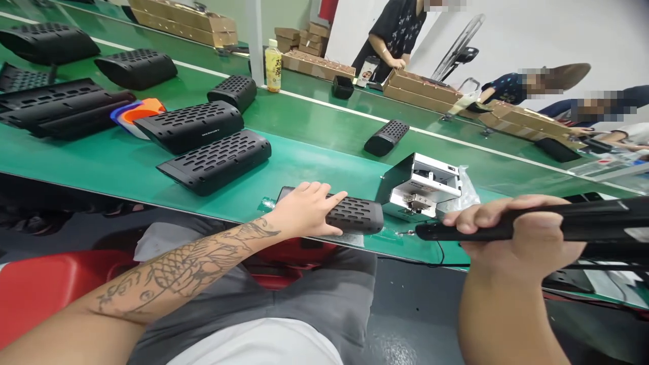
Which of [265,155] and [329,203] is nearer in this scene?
[329,203]

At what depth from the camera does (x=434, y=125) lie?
125.8 centimetres

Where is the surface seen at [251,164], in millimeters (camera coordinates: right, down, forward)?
(-177, -72, 418)

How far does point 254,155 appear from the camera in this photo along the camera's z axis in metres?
0.385

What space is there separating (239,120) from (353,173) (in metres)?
0.411

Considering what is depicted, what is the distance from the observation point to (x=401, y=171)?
21.49 inches

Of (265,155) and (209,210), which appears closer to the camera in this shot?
(209,210)

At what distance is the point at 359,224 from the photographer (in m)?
0.314

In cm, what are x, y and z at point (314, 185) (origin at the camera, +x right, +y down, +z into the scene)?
(-0.9, 0.0, 30.4)

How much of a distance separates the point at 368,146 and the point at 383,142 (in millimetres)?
55

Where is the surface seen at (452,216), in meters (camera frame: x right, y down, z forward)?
(0.173, 0.053, 0.204)

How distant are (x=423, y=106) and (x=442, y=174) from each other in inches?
37.91

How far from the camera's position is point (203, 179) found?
0.308 m

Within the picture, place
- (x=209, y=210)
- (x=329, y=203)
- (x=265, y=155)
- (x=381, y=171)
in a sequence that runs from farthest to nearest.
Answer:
(x=381, y=171)
(x=265, y=155)
(x=209, y=210)
(x=329, y=203)

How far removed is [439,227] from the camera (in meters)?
0.220

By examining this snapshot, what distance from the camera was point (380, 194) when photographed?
1.586 feet

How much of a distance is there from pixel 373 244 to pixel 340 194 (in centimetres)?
19.3

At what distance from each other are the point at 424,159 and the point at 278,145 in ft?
1.378

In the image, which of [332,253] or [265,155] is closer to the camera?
[265,155]

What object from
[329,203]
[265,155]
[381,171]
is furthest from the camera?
[381,171]

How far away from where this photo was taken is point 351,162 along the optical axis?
21.25 inches

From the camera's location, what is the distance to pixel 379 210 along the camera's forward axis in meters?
0.338

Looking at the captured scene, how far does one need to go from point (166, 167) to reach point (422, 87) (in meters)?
1.329
